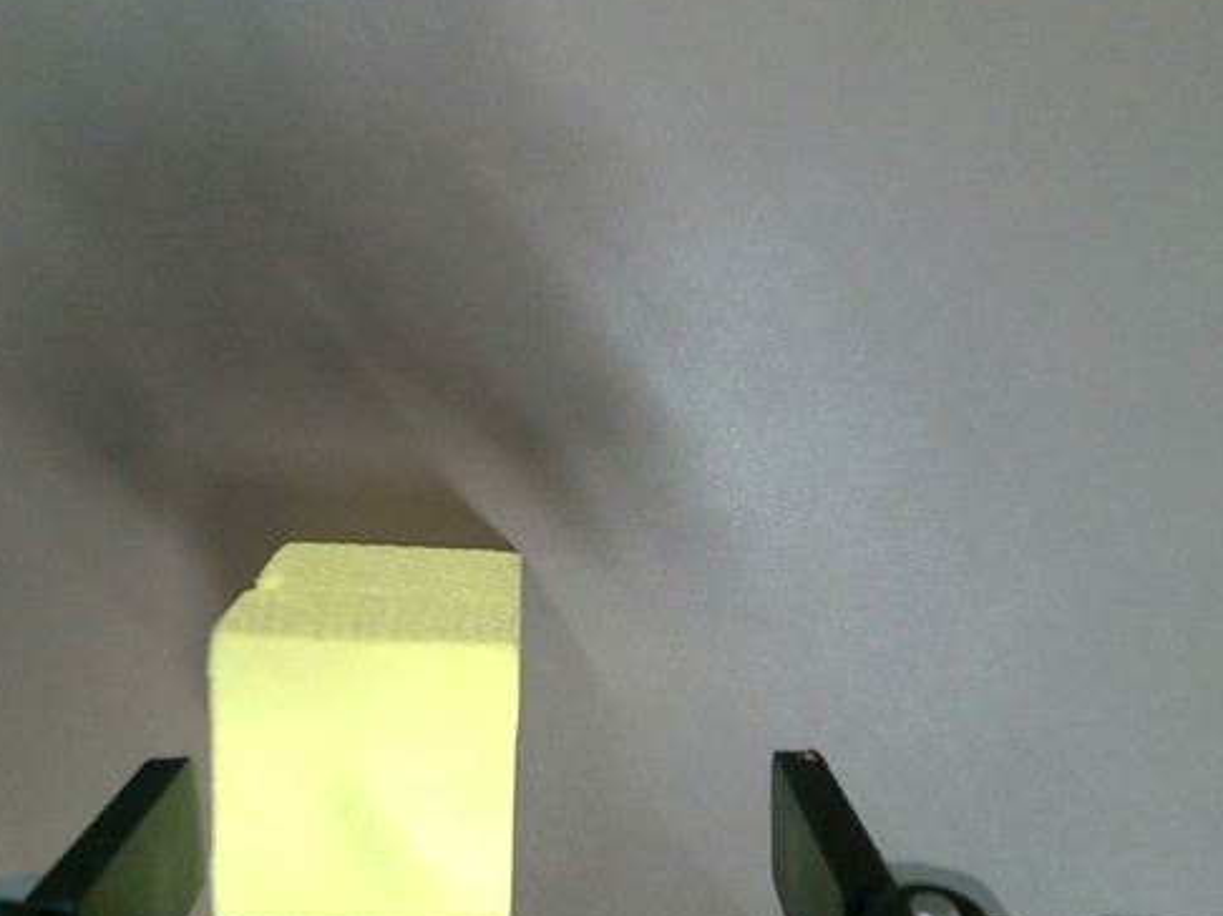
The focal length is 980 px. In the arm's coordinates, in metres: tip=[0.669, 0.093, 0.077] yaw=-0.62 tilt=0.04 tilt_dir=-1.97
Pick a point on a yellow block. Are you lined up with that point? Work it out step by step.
Yellow block: at (363, 733)
Going straight down, the gripper lands at: (492, 714)
Offset right in the picture ≈ -0.024 m
Offset up in the picture ≈ -0.004 m
Picture right, in the arm's axes = (cos(yaw), sin(yaw)) = (cos(-0.62), sin(-0.62)) = (0.814, -0.581)
Picture up, in the arm's axes = (-sin(yaw), cos(yaw)) = (0.581, 0.814)
Move = offset right × picture right + offset up × picture up = -0.024 × (0.814, -0.581) + (-0.004) × (0.581, 0.814) = (-0.022, 0.011) m
New position = tip + move = (0.669, 0.093) + (-0.022, 0.011) = (0.647, 0.104) m
Length of the move = √((-0.022)² + 0.011²) = 0.025 m
Lined up (within 0.02 m)? 0.025 ≥ 0.02, so no
